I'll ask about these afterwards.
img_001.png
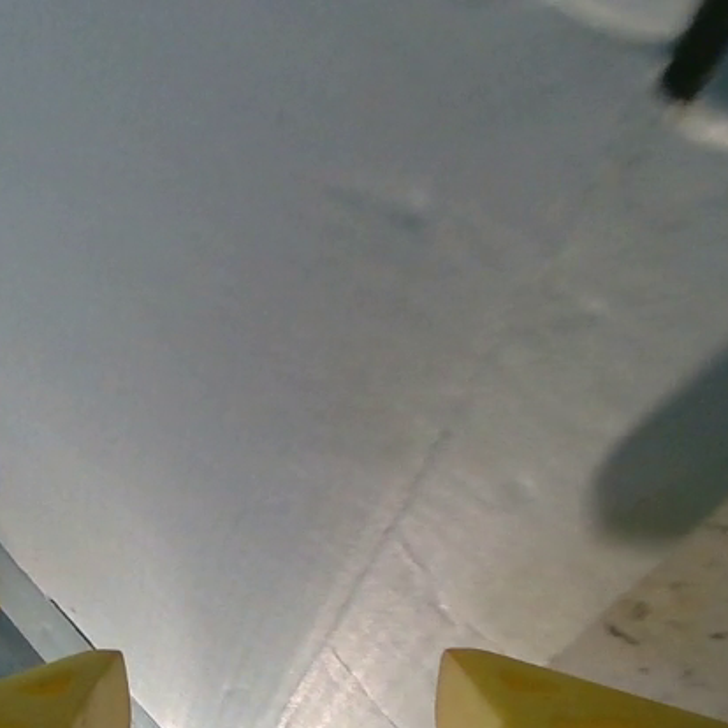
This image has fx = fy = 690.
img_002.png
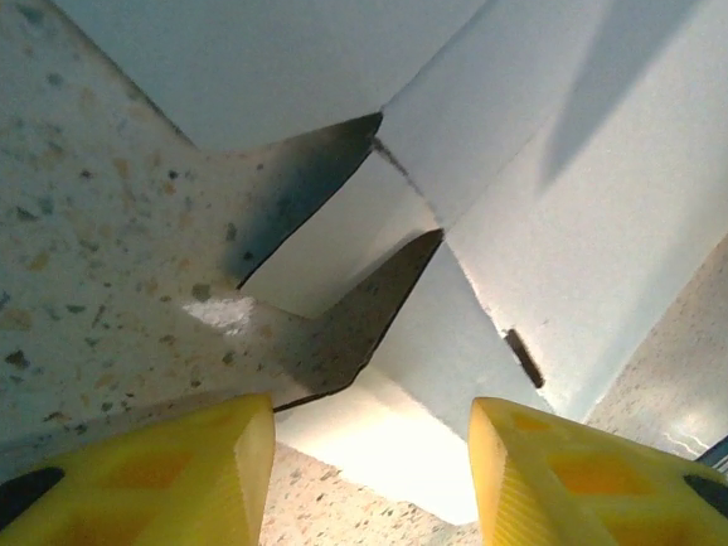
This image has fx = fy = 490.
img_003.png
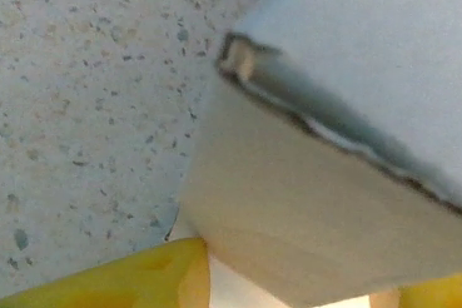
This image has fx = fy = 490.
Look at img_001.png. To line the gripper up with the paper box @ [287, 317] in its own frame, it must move 1.6 inches up.
